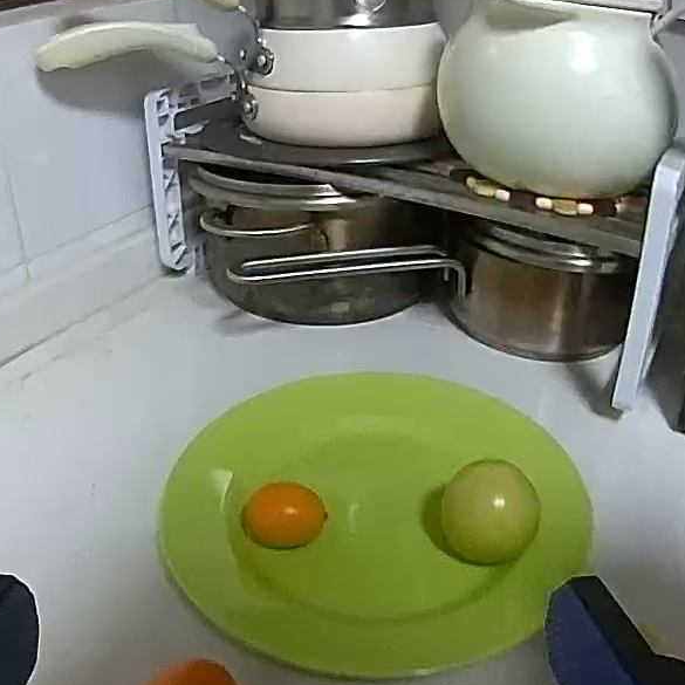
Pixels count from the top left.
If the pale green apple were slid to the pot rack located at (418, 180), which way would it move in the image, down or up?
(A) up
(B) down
(A)
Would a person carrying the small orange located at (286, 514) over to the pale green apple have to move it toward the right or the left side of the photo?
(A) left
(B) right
(B)
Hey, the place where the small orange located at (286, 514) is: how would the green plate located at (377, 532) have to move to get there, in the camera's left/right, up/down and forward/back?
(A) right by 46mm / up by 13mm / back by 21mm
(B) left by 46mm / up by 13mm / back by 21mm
(B)
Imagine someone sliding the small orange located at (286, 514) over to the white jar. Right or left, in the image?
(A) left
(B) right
(B)
